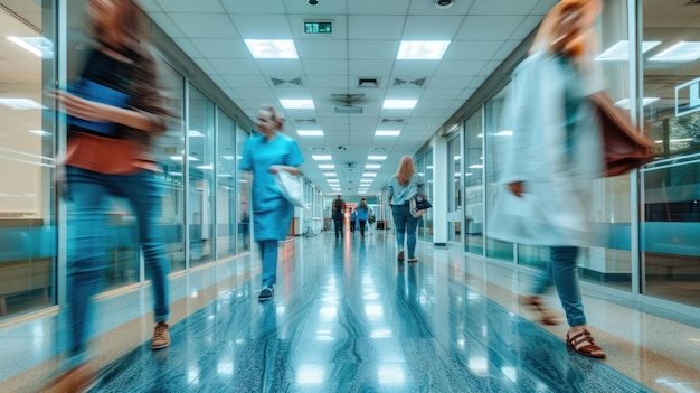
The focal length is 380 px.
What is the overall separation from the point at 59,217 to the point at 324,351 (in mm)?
2440

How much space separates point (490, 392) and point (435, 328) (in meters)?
0.78

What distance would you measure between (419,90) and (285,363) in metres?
5.82

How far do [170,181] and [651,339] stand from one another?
482cm

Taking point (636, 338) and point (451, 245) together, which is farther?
point (451, 245)

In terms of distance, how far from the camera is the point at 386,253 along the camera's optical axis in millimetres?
6957

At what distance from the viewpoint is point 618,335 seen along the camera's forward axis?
6.61 ft

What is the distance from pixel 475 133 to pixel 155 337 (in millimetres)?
7024

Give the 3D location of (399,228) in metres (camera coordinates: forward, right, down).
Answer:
(5.56, 0.72, 0.47)

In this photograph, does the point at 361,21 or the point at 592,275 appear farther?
the point at 361,21

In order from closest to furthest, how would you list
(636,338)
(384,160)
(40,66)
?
(636,338)
(40,66)
(384,160)

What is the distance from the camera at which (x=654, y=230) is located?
9.36ft

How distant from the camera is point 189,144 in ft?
17.6

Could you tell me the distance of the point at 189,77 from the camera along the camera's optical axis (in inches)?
215

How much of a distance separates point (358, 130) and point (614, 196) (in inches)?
266

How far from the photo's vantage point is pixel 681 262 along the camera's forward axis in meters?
2.71

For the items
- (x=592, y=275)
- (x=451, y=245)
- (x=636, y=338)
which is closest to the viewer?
(x=636, y=338)

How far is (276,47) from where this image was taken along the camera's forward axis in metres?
5.02

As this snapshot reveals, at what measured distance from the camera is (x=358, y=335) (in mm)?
1983

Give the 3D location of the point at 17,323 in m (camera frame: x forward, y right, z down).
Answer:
(2.39, -2.07, 0.79)

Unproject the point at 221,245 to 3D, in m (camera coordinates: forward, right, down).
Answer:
(6.95, -2.31, 0.89)

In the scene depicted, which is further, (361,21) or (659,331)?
(361,21)

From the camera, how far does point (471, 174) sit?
800cm
